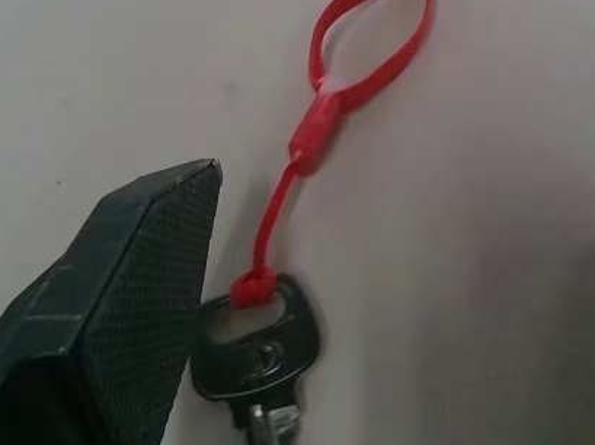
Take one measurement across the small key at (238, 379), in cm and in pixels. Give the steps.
Actual size: about 1.8 cm
Edges: (193, 372), (293, 388)
Size in the image = sqrt((293 - 193)^2 + (388 - 372)^2) = 101 px
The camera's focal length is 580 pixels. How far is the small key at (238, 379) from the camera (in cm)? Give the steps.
Distance from the camera = focal length * actual size / size in the image = 580 * 1.8 / 101 = 10.3 cm
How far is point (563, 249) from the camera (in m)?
0.103
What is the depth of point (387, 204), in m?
0.114
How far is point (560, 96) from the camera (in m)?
0.120
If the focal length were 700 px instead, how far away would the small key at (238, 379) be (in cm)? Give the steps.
Distance from the camera = focal length * actual size / size in the image = 700 * 1.8 / 101 = 12.5 cm
